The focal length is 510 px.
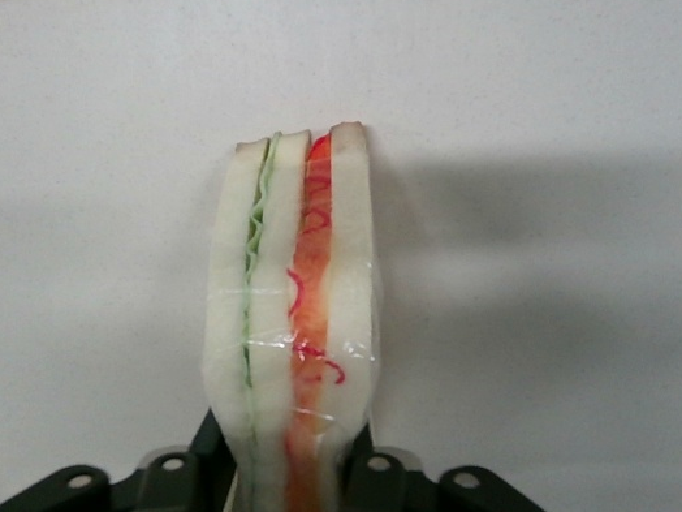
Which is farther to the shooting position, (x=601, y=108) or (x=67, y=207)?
(x=67, y=207)

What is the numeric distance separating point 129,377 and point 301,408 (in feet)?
0.41

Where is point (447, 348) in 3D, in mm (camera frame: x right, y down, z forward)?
(42, 36, 199)

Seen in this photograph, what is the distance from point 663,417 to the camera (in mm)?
201

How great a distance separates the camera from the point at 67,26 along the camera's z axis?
0.18m

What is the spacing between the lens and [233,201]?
151mm

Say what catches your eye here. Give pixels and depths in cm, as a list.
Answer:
- sandwich [293, 308]: 13.0 cm
- tray [560, 137]: 17.4 cm

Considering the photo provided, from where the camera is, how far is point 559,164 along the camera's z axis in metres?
0.18

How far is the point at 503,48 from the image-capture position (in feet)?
0.55

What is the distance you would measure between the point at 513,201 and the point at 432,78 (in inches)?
2.02

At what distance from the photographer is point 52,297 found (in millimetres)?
208

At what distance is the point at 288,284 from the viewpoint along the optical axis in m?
0.13

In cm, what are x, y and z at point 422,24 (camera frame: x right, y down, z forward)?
(2.7, -7.6, 16.7)

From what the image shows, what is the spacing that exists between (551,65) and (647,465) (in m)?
0.16

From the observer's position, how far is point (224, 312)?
133 millimetres

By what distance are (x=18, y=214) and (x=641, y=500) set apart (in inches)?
11.11

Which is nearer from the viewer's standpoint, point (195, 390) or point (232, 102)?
point (232, 102)

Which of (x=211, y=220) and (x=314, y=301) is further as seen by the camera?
(x=211, y=220)
